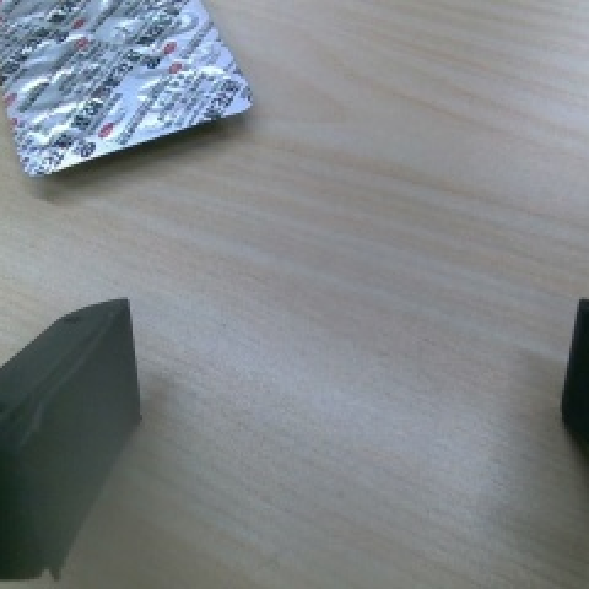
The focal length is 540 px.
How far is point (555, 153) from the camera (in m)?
0.14
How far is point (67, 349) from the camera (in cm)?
7.1
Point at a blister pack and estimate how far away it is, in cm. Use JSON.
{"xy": [111, 74], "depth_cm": 13.6}
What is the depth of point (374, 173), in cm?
13.3
